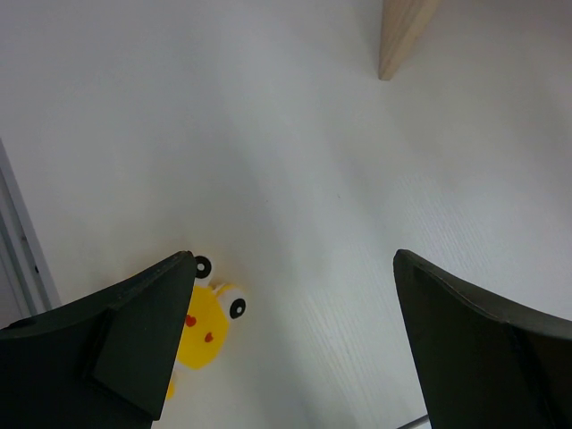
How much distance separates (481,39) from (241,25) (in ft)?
1.00

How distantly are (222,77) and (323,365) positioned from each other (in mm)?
367

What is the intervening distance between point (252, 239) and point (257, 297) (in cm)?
6.7

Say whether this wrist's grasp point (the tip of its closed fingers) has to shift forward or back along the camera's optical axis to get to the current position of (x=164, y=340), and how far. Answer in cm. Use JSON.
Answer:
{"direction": "back", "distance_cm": 3.1}

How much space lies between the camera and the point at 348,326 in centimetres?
40.7

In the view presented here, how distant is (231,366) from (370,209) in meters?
0.24

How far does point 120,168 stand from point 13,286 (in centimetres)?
19.8

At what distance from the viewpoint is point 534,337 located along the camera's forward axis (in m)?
0.06

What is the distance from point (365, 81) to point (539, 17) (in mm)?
242

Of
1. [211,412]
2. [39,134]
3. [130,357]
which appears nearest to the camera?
[130,357]

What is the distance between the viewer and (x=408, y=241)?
417 millimetres

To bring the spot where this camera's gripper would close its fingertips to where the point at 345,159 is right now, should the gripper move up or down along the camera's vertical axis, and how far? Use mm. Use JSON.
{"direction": "up", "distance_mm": 87}

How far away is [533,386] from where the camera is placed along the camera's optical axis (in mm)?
63

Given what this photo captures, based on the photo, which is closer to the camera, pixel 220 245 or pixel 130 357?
pixel 130 357

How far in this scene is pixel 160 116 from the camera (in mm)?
426

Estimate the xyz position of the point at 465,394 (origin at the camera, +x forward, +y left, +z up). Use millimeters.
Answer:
(90, -46, -47)

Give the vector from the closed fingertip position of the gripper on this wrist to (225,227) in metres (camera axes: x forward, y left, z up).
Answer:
(0.266, 0.078, 0.004)

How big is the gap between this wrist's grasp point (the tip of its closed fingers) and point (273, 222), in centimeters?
26.8

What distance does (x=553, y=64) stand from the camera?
439 mm

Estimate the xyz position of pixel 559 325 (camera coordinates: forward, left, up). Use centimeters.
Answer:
(7.3, -5.7, -2.3)

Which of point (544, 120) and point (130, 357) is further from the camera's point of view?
point (544, 120)

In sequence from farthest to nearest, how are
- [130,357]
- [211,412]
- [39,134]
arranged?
[39,134]
[211,412]
[130,357]

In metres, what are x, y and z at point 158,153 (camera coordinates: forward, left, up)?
(0.422, 0.160, 0.075)

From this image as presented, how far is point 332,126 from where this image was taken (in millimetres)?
428

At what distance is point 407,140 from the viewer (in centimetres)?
42.8

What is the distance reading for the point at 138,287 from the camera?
0.10 metres
